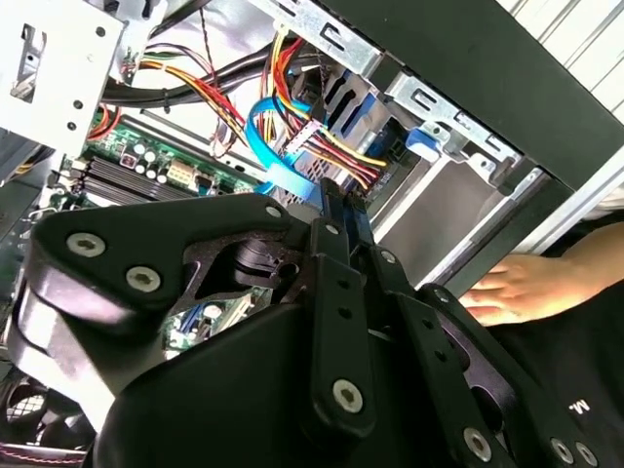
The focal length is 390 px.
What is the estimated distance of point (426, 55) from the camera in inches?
5.86

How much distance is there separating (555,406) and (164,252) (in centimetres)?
9.7

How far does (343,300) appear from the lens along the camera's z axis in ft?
0.29

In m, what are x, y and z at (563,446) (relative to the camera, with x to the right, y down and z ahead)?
(0.053, 0.045, 0.081)

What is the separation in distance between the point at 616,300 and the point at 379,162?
0.59m

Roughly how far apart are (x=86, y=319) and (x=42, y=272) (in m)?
0.01

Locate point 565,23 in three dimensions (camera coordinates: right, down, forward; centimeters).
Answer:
(21.5, -17.5, 32.1)

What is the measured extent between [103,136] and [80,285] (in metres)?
0.28

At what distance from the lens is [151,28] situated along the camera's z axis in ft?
0.74

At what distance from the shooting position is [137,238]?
0.254ft

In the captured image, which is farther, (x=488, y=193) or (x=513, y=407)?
(x=488, y=193)

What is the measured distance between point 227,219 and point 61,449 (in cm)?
33.2

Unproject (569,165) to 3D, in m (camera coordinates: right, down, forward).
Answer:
(0.129, -0.033, 0.190)

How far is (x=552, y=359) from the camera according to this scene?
60.4cm

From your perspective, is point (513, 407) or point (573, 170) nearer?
point (513, 407)

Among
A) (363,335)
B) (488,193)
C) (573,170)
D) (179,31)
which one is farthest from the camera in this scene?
(179,31)

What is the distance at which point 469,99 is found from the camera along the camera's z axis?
16.2cm

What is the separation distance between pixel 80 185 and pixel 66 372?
28.5cm

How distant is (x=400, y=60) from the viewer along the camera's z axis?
15.0cm

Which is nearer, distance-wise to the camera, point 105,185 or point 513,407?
point 513,407

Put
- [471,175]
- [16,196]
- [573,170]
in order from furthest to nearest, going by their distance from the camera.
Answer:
[16,196] > [471,175] > [573,170]

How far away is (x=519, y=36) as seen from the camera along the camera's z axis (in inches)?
5.88

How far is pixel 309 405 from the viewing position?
0.203ft
